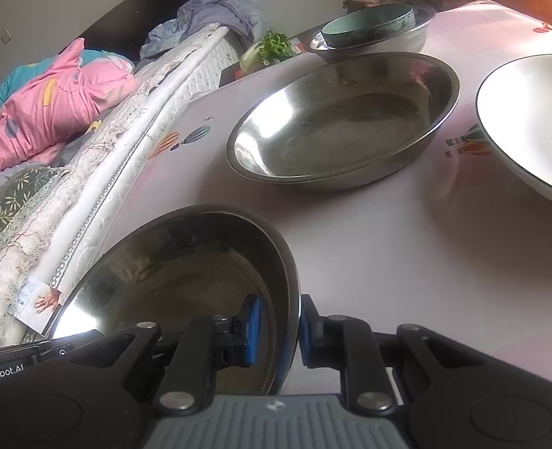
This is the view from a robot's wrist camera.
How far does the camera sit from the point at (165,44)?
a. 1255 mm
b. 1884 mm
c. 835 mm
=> a
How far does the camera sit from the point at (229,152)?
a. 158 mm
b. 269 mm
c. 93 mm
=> b
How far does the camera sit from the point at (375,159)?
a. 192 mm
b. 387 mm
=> a
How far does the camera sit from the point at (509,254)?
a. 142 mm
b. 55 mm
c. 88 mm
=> a
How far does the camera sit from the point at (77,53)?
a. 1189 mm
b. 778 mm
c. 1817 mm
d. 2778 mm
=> b
